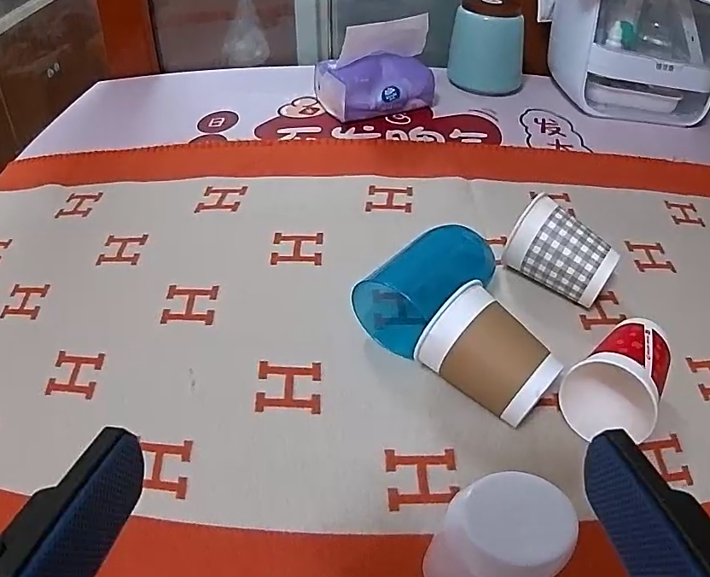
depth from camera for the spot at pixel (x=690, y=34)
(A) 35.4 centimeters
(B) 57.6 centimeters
B
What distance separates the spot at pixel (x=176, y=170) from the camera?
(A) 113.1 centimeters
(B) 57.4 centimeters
B
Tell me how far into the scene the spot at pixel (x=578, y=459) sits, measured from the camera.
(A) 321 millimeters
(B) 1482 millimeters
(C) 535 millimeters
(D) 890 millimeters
A
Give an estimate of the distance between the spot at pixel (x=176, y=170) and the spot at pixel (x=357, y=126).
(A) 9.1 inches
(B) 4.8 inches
A
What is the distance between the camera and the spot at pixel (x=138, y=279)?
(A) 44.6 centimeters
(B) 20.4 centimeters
A
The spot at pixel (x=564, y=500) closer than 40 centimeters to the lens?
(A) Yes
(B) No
A
